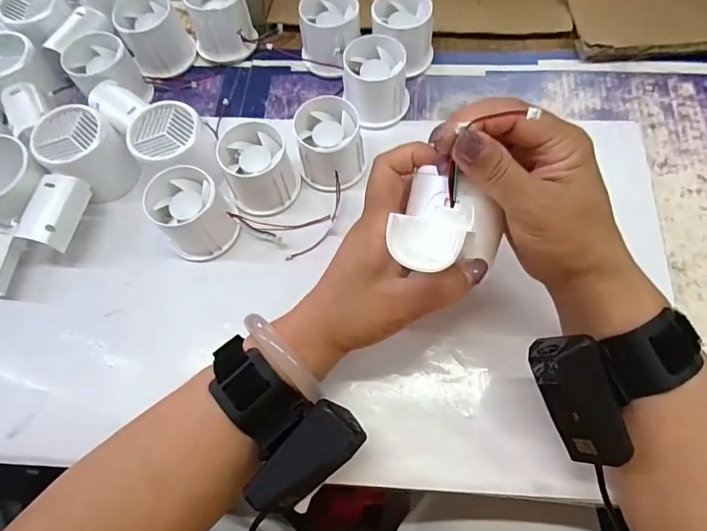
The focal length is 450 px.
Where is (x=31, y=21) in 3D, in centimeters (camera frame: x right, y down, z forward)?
(-28.1, -21.3, 40.9)

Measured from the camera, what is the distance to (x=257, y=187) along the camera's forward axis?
1.148 feet

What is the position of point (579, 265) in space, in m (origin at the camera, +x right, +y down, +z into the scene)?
(0.118, 0.000, 0.233)

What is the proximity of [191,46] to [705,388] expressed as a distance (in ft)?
1.569

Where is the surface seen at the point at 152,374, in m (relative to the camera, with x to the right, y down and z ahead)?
(-0.162, 0.089, 0.369)

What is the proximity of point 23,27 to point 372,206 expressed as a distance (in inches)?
14.80

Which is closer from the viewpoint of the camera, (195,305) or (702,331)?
(702,331)

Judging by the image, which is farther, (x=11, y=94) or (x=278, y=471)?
(x=11, y=94)

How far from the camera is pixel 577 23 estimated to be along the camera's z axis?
41.6cm

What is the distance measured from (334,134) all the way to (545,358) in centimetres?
22.5

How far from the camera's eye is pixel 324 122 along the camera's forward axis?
357 millimetres

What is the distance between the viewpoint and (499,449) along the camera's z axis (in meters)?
0.291

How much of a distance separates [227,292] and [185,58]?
222 mm

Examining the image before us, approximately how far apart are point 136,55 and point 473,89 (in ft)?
0.998

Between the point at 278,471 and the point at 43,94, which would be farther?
the point at 43,94

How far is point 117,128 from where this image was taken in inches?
14.27

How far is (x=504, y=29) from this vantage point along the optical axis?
0.430 metres

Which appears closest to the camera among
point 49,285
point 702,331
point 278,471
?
point 278,471

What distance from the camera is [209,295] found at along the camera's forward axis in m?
0.413

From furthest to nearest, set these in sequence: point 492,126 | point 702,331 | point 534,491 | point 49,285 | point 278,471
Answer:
1. point 49,285
2. point 702,331
3. point 534,491
4. point 278,471
5. point 492,126

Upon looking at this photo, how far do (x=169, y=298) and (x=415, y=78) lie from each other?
292mm

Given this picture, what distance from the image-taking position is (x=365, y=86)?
1.206ft

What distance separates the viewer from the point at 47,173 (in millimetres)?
351
